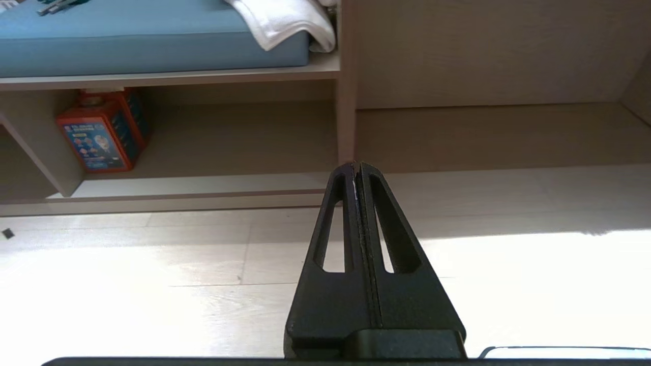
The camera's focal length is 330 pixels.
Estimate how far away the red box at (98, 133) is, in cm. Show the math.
Real size ≈ 20.2 cm
Opposite edges: (84, 106), (118, 171)
Size in the image = √((118 - 84)² + (171 - 106)²) = 73 px
Distance = focal length · real size / size in the image = 330 · 20.2 / 73 = 91.3 cm
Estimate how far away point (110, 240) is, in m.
0.921
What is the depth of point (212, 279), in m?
0.831
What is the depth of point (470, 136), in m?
1.228
